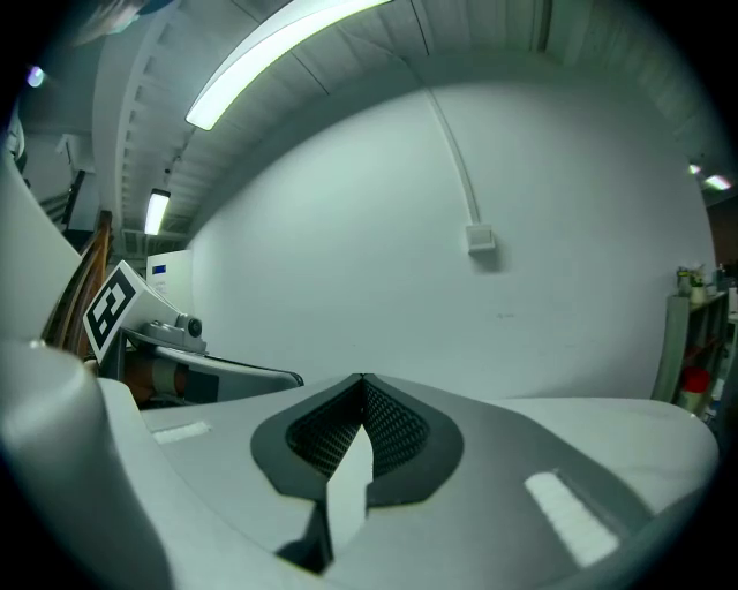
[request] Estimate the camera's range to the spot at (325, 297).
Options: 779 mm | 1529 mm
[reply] 779 mm
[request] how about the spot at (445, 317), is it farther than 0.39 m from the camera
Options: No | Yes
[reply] Yes
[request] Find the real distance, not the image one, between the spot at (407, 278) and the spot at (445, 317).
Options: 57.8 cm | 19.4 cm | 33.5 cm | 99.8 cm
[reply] 19.4 cm
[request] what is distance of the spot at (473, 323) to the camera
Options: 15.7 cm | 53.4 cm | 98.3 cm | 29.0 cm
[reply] 53.4 cm
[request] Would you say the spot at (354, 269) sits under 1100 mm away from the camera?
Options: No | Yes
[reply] Yes
